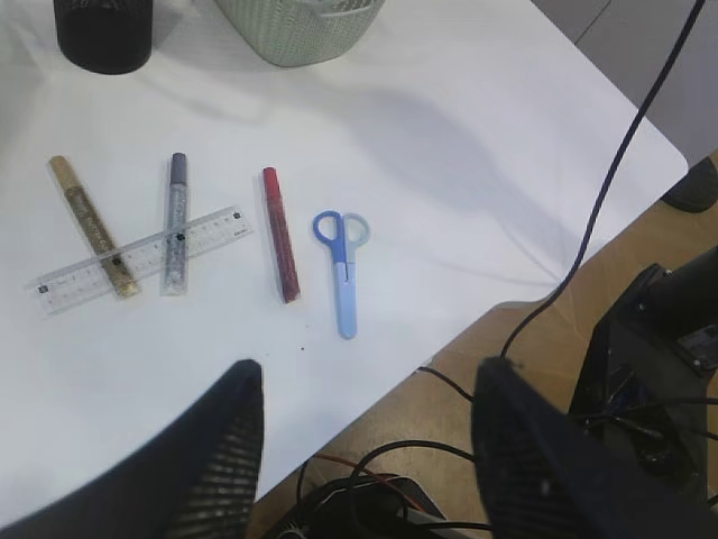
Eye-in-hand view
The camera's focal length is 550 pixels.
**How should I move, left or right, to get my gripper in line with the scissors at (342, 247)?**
Left.

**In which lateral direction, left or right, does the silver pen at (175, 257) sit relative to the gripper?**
Left.

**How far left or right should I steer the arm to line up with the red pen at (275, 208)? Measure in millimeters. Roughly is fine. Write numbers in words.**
Seventy-nine millimetres left.

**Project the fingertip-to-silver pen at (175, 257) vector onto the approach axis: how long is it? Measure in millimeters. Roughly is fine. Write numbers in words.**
Two hundred ninety-two millimetres.

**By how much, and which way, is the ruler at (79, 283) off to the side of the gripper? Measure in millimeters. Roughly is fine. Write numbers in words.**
Two hundred six millimetres left.

